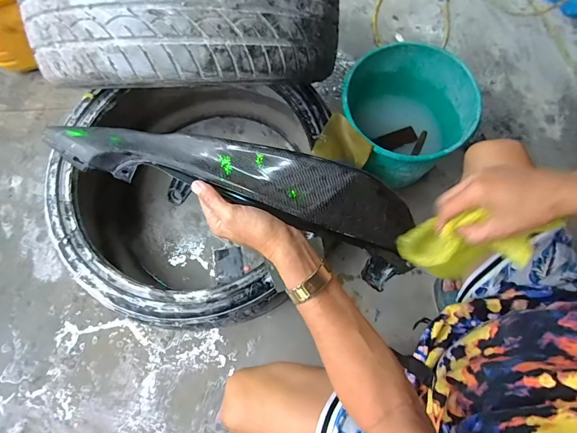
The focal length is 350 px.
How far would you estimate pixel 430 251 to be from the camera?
44.2cm

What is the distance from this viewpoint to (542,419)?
267 mm

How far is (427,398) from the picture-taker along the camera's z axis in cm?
52.5

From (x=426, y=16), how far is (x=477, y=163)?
68.4 cm

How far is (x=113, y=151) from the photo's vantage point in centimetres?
38.9

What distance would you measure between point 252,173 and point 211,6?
273 mm

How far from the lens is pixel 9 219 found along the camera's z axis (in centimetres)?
94.6

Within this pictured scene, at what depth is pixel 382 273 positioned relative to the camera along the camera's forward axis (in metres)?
0.444

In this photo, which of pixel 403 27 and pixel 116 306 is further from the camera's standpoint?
pixel 403 27

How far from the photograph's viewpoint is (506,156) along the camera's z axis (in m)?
0.599

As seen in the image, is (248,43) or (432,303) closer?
(248,43)

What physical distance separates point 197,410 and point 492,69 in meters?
1.202

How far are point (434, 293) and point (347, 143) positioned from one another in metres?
0.414

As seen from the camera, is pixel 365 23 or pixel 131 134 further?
pixel 365 23

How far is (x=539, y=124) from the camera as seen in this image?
94.6 centimetres

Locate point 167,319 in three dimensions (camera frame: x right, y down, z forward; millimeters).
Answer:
(-221, 189, 635)

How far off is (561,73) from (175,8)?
1.051 meters

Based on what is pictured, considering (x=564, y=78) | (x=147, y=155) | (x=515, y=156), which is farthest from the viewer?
(x=564, y=78)

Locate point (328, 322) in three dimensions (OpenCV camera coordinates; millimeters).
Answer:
(42, 113, 371)

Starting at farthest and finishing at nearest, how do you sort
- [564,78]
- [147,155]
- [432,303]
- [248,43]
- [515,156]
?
1. [564,78]
2. [432,303]
3. [515,156]
4. [248,43]
5. [147,155]

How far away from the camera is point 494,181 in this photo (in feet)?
1.206

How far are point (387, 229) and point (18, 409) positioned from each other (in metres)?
0.961

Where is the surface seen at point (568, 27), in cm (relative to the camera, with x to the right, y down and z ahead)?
(81.2, -54.9, 100.8)
